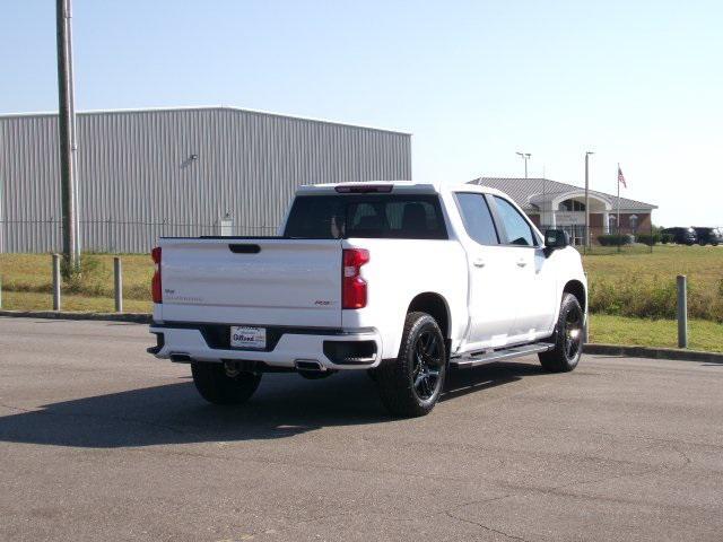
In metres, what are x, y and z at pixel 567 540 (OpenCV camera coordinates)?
(1.09, 1.42, 5.74)

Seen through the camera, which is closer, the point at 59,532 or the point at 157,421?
the point at 59,532

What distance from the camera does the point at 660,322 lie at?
18969 mm

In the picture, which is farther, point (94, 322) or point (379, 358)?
point (94, 322)

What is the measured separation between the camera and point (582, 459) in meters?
7.69

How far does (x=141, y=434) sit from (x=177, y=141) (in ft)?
144

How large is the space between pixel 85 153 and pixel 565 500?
1794 inches

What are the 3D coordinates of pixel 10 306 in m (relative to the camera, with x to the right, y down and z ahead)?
(-7.31, 0.74, 22.72)

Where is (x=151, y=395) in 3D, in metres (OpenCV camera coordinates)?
(-2.02, 1.20, 10.52)

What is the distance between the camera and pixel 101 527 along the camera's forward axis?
19.5ft

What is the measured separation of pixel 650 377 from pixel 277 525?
7.09 meters

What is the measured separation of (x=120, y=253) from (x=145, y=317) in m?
30.1

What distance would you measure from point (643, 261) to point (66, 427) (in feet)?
163

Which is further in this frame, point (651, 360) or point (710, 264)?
point (710, 264)

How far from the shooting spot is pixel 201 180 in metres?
52.0

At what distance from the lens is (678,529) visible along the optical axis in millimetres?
5973

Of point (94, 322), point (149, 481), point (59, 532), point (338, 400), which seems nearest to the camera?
point (59, 532)

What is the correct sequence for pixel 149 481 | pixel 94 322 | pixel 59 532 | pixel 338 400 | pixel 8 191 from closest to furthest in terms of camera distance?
1. pixel 59 532
2. pixel 149 481
3. pixel 338 400
4. pixel 94 322
5. pixel 8 191

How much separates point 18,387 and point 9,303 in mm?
13057

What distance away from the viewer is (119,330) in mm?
17844

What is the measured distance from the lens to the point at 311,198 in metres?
11.0

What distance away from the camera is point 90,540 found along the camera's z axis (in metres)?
5.73

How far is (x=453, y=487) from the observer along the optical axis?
6.85 metres
